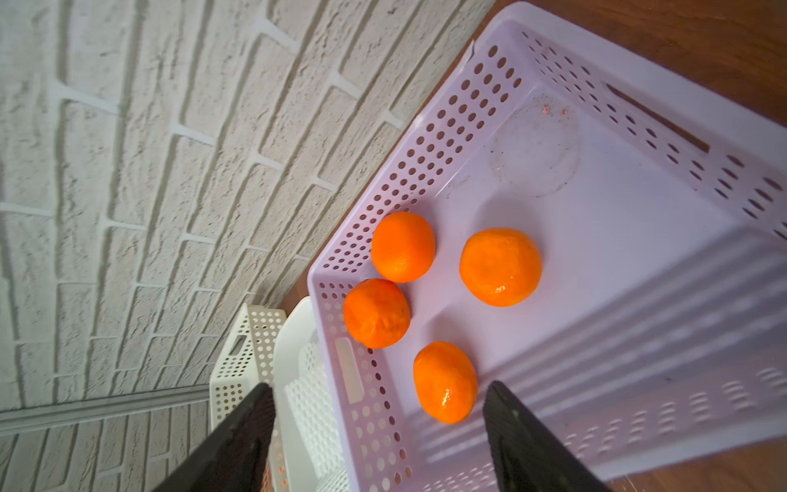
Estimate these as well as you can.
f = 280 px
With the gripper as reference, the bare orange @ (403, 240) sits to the right.
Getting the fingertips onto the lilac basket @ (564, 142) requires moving sixteen centimetres to the right, five centimetres up and nineteen centimetres forward.
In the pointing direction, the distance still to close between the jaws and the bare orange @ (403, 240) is twenty centimetres.
